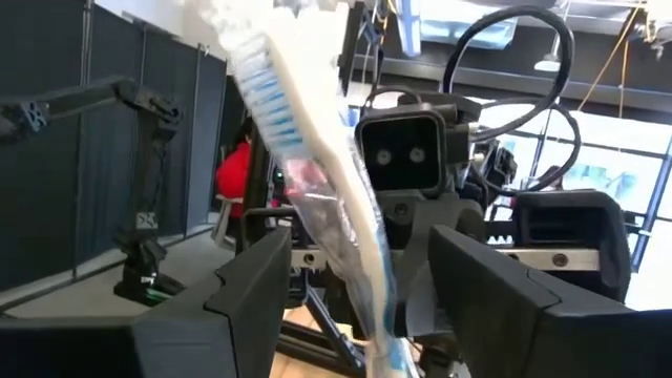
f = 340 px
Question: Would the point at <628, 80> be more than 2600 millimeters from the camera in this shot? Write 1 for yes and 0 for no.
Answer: 1

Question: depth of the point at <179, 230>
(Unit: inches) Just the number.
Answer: 126.1

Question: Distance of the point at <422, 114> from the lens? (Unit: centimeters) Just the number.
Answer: 17.5

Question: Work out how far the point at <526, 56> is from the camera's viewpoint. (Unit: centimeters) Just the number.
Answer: 361.5

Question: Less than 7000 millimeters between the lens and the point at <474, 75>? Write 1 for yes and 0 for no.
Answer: 1

